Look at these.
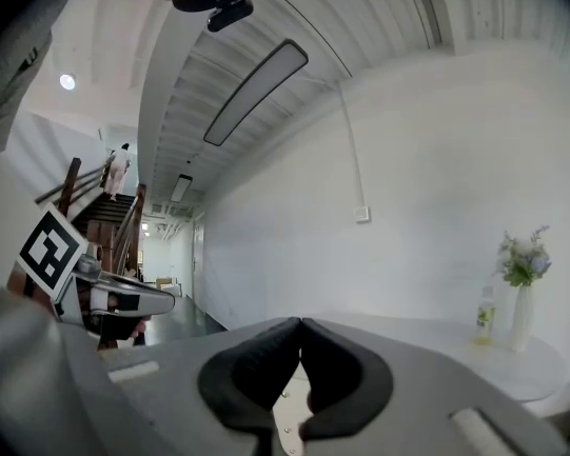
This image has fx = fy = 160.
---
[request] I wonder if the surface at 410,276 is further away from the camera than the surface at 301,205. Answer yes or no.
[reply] No
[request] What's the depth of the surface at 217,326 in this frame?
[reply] It's roughly 2.30m from the lens.
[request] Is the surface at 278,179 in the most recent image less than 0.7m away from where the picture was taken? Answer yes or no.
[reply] No
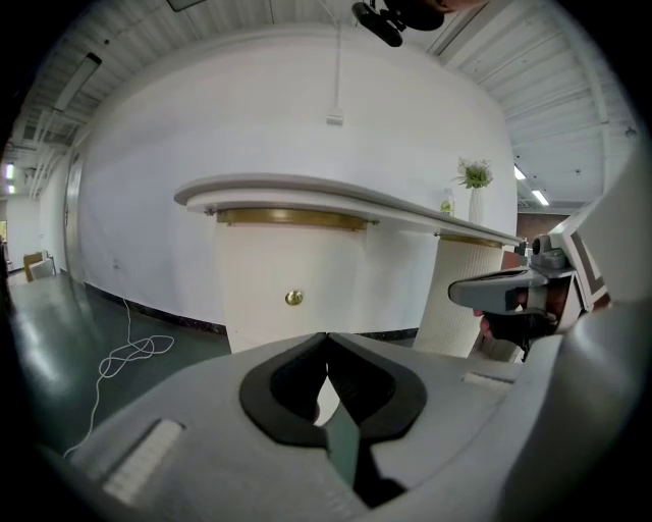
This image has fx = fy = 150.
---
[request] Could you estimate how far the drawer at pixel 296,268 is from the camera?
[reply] Around 0.25m.
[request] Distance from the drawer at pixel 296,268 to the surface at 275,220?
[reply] 0.08m
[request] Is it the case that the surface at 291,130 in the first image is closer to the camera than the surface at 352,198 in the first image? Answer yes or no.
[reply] No
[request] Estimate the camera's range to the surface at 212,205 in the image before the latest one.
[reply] Estimated at 2.97m.
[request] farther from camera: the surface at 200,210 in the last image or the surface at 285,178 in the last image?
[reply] The surface at 200,210 in the last image lies farther out.
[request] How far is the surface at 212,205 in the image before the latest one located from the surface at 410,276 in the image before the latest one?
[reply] Somewhere around 3.16m.
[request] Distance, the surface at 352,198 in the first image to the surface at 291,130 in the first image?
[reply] It comes to 1.08m.
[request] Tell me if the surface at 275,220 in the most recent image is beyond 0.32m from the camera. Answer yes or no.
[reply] No
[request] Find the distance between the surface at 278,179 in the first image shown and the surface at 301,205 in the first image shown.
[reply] Looks like 0.45m.
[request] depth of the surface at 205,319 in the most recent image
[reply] About 0.83m from the camera.
